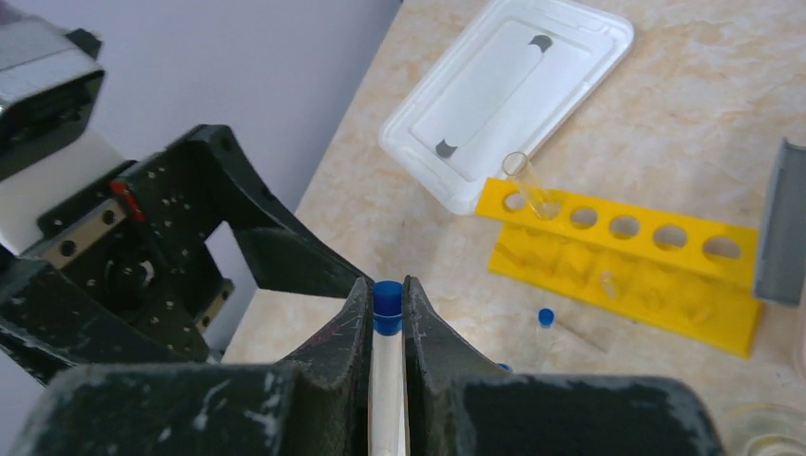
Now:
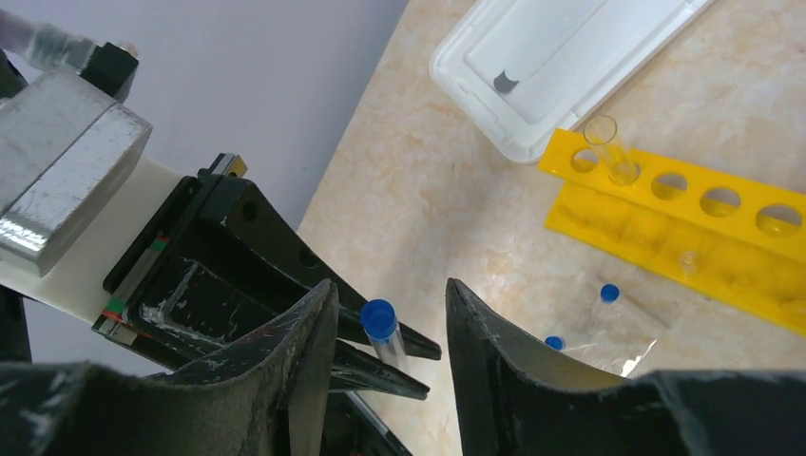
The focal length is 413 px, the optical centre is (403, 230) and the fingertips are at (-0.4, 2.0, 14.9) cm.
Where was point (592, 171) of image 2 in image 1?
[521, 211]
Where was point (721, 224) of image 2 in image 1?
[627, 245]
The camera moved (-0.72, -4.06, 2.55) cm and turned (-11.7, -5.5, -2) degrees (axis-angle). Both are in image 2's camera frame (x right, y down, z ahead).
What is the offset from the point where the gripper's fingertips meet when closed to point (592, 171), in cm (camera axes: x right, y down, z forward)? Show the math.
Same point in image 1: (521, 211)
Lens distortion: small
Without the rotation = (521, 211) rotated by (11.7, 5.5, 2) degrees = (572, 127)
Shift in y = 127 - 171 = -44 px
Pixels from centre = 127 - 230 = -103 px
Depth = (focal length × move down - pixels from centre × move ahead) / shift = (413 × (-4.06) - (-103) × 2.55) / (-44) = (-1676.78 - (-262.65)) / (-44) = -1414.13 / (-44) = 32.1 cm
Right of the camera = (x - centre x) × depth / focal length = (592 - 403) × 32.1 / 413 = 14.7 cm
Down from the camera = (y - centre y) × depth / focal length = (171 - 230) × 32.1 / 413 = -4.6 cm
From the fingertips = (right, down, depth) - fingertips = (14.7, -4.6, 32.1) - (-0.4, 2.0, 14.9) = (15.1, -6.6, 17.2) cm
Between the fingers? no
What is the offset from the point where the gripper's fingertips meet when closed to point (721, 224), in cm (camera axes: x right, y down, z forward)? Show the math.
Same point in image 1: (627, 245)
Lens distortion: small
Without the rotation = (627, 245) rotated by (11.7, 5.5, 2) degrees = (685, 167)
Shift in y = 167 - 224 = -57 px
Pixels from centre = 167 - 230 = -63 px
Depth = (focal length × move down - pixels from centre × move ahead) / shift = (413 × (-4.06) - (-63) × 2.55) / (-57) = (-1676.78 - (-160.65)) / (-57) = -1516.13 / (-57) = 26.6 cm
Right of the camera ≈ 20.8 cm
Down from the camera ≈ -0.4 cm
From the fingertips = (right, down, depth) - fingertips = (20.8, -0.4, 26.6) - (-0.4, 2.0, 14.9) = (21.2, -2.4, 11.7) cm
Between the fingers? no
